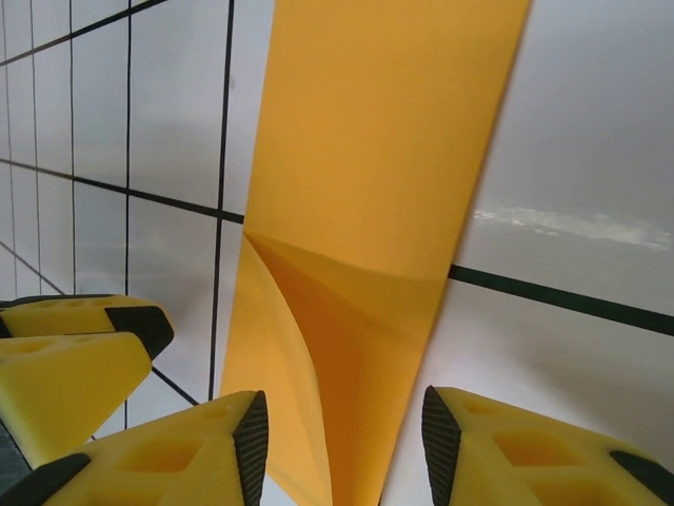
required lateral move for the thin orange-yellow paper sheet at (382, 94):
Right.
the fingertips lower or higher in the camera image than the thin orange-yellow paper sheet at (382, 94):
Lower.
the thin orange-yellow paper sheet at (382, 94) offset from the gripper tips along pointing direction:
65 mm.
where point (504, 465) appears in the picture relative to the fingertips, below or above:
Below.
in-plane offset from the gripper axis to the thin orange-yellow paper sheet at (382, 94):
Right: 12 mm, then up: 61 mm.
